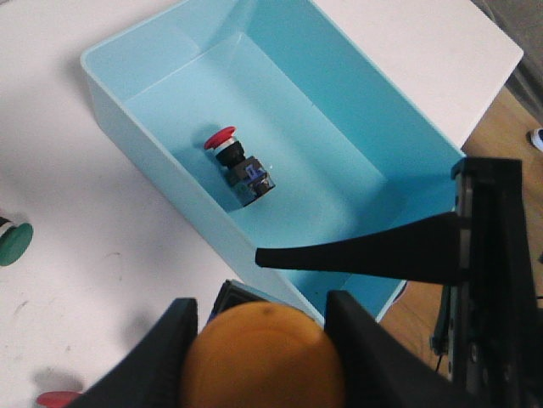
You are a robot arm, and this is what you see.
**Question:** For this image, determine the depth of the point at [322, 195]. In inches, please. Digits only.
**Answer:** 18.3

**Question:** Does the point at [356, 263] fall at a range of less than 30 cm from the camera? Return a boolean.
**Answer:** true

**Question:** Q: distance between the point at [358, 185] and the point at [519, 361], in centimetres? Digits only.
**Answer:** 35.4

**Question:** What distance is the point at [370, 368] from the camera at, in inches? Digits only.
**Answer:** 3.0

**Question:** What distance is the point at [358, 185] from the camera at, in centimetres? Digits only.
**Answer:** 48.4

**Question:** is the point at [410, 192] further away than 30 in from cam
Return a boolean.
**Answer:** false

